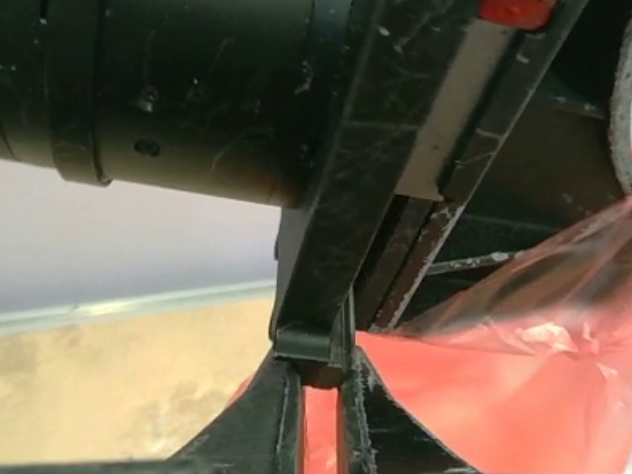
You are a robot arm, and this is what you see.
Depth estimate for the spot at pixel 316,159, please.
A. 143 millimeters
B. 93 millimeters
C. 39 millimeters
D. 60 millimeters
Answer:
B
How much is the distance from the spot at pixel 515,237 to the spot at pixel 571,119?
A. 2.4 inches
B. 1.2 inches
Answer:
B
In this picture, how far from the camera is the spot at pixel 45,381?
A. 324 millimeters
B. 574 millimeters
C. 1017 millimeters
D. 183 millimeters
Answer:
B
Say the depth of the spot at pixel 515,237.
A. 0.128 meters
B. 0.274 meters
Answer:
A
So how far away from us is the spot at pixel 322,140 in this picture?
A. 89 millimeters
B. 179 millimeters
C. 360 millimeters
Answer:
A
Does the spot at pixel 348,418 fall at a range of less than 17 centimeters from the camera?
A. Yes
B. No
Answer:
A
